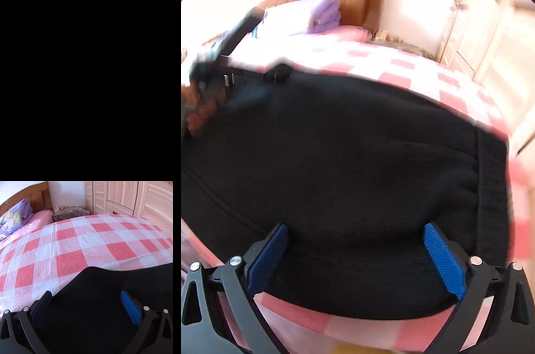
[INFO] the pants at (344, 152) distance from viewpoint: 0.15 meters
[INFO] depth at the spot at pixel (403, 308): 0.09 meters
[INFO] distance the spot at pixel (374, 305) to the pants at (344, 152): 0.12 meters
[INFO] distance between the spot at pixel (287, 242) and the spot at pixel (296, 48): 0.56 meters
